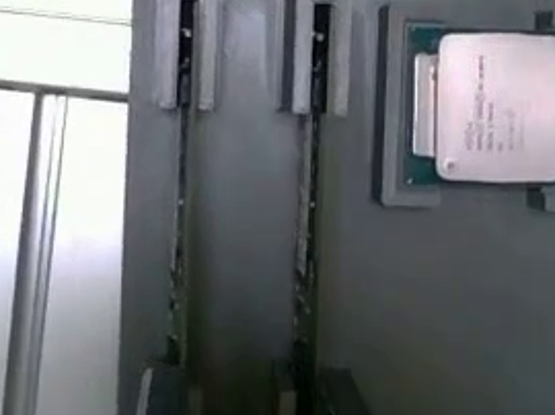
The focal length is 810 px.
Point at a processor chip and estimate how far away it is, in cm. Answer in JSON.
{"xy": [504, 120], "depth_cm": 22.8}
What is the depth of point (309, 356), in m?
0.238
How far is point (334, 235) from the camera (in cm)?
24.1
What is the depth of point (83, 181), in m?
0.248
